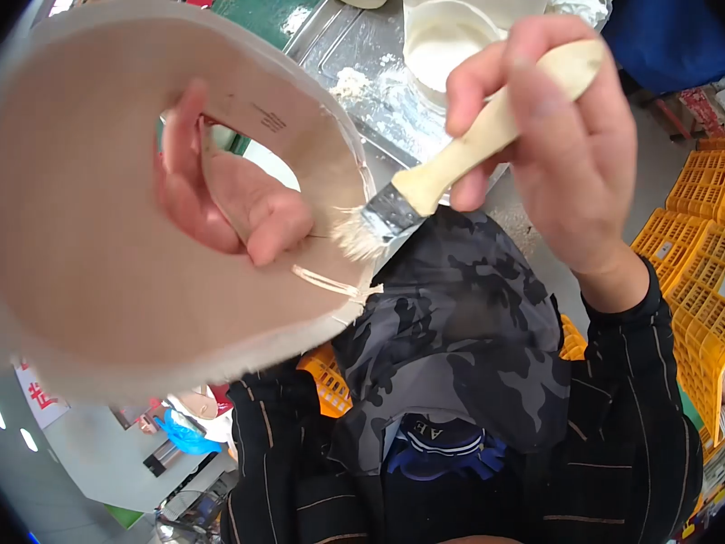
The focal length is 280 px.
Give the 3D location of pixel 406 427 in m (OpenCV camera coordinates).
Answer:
(0.039, 0.141, 0.224)

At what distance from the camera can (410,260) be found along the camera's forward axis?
0.446 m

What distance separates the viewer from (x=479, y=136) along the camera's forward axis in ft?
0.278

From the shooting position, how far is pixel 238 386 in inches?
10.63

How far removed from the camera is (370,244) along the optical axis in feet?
0.448

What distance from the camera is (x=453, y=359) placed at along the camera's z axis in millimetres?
246

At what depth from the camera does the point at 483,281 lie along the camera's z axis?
37.5 cm

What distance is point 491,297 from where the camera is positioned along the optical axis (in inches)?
14.29

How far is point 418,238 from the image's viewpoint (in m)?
0.436

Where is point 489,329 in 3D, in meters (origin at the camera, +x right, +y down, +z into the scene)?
(0.175, 0.080, 0.352)

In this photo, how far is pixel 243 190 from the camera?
16.0 centimetres

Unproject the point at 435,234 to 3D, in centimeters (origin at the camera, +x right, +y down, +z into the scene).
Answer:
(11.3, -5.8, 42.1)
